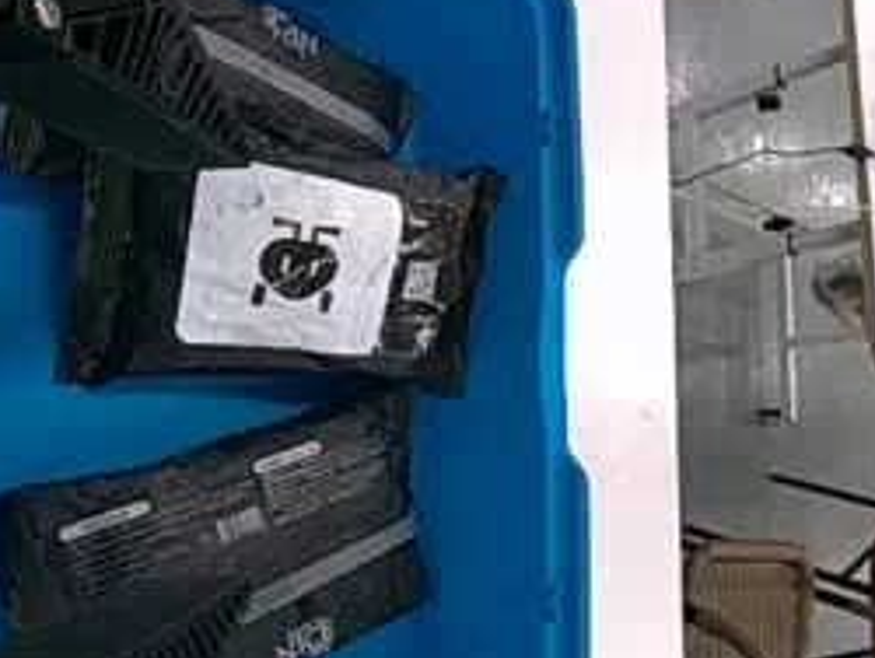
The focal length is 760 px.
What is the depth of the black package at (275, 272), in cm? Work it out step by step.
True size ~ 12.9 cm
Endpoints: (77, 267), (476, 278)
Size in pixels = sqrt((476 - 77)**2 + (278 - 267)**2) = 399 px
Distance = focal length * true size / size in pixels = 760 * 12.9 / 399 = 24.6 cm
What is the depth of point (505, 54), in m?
0.31
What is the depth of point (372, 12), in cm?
30.3
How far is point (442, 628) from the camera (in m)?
0.31
